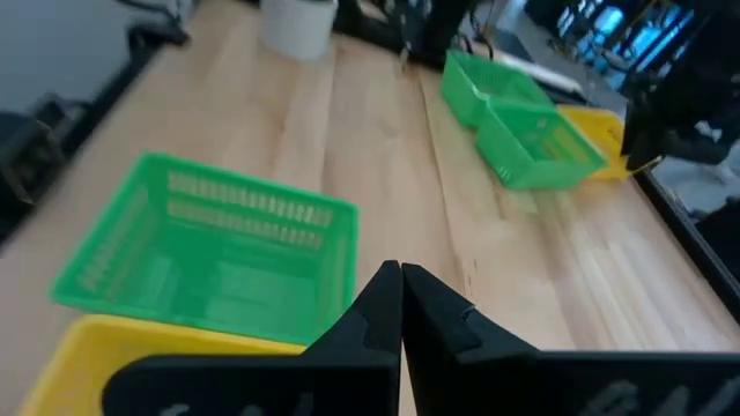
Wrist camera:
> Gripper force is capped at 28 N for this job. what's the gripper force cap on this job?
28 N
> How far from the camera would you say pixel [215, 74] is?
Roughly 16.7 inches.
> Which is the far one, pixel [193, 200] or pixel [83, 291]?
Pixel [193, 200].
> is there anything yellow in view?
Yes, there's yellow in view.
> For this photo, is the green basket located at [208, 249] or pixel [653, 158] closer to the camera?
The green basket located at [208, 249].
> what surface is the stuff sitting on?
a light wooden tabletop
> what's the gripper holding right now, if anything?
nothing that I can see
